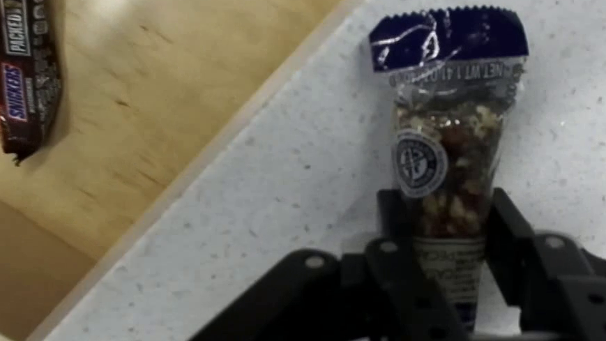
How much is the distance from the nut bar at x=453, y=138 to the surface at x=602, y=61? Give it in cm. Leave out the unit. 8
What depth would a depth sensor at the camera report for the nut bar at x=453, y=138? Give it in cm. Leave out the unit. 14
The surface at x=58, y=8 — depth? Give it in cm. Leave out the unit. 30
